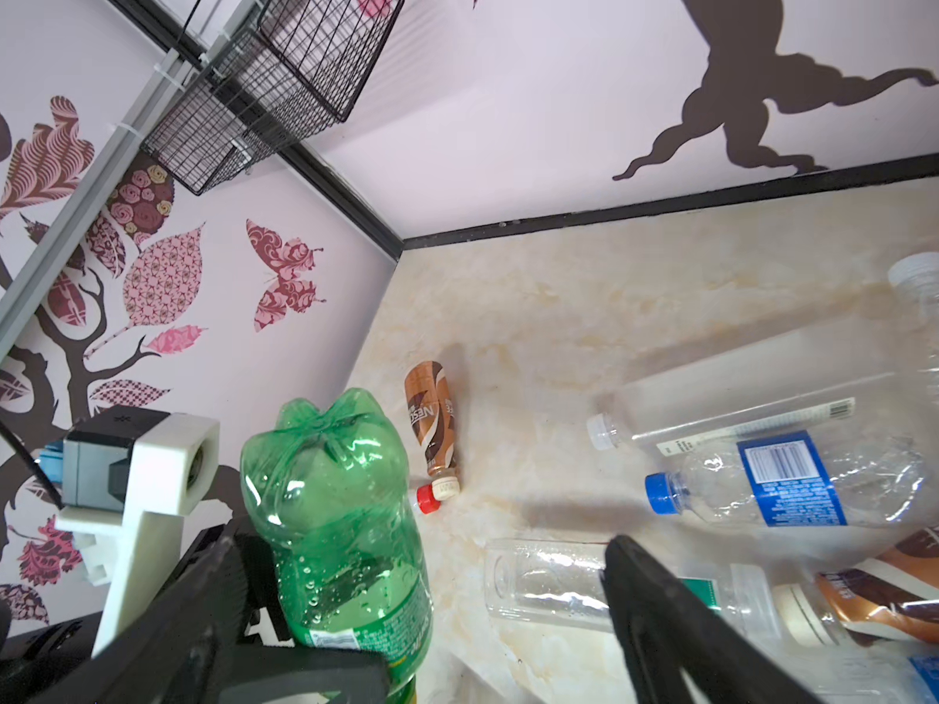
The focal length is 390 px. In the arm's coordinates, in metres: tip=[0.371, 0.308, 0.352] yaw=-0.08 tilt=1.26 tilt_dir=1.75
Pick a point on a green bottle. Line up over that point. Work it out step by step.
Green bottle: pixel (327, 465)
Spot straight below the gripper: (698, 644)
Offset right in the picture ≈ -0.044 m
Offset up in the picture ≈ 0.035 m
Picture right, in the arm's axes = (cos(yaw), sin(yaw)) = (cos(-0.08), sin(-0.08)) = (0.997, -0.080)
Picture up, in the arm's axes = (-sin(yaw), cos(yaw)) = (0.080, 0.997)
Move = offset right × picture right + offset up × picture up = -0.044 × (0.997, -0.080) + 0.035 × (0.080, 0.997) = (-0.041, 0.038) m
Goal = tip + move = (0.371, 0.308) + (-0.041, 0.038) = (0.330, 0.346) m
Length of the move = √((-0.041)² + 0.038²) = 0.056 m
Lined up before moving (within 0.02 m)? 0.056 ≥ 0.02, so no
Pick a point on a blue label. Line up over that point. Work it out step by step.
Blue label: pixel (788, 477)
Spot straight below the gripper: (698, 644)
Offset right in the picture ≈ 0.097 m
Offset up in the picture ≈ 0.076 m
Picture right, in the arm's axes = (cos(yaw), sin(yaw)) = (cos(-0.08), sin(-0.08)) = (0.997, -0.080)
Picture up, in the arm's axes = (-sin(yaw), cos(yaw)) = (0.080, 0.997)
Move = offset right × picture right + offset up × picture up = 0.097 × (0.997, -0.080) + 0.076 × (0.080, 0.997) = (0.103, 0.068) m
Goal = tip + move = (0.371, 0.308) + (0.103, 0.068) = (0.474, 0.376) m
Length of the move = √(0.103² + 0.068²) = 0.123 m
Lined up before moving (within 0.02 m)? 0.123 ≥ 0.02, so no
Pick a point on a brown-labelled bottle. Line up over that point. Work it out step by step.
Brown-labelled bottle: pixel (424, 385)
Spot straight below the gripper: (698, 644)
Offset right in the picture ≈ -0.198 m
Offset up in the picture ≈ 0.262 m
Picture right, in the arm's axes = (cos(yaw), sin(yaw)) = (cos(-0.08), sin(-0.08)) = (0.997, -0.080)
Picture up, in the arm's axes = (-sin(yaw), cos(yaw)) = (0.080, 0.997)
Move = offset right × picture right + offset up × picture up = -0.198 × (0.997, -0.080) + 0.262 × (0.080, 0.997) = (-0.176, 0.277) m
Goal = tip + move = (0.371, 0.308) + (-0.176, 0.277) = (0.195, 0.585) m
Length of the move = √((-0.176)² + 0.277²) = 0.328 m
Lined up before moving (within 0.02 m)? 0.328 ≥ 0.02, so no
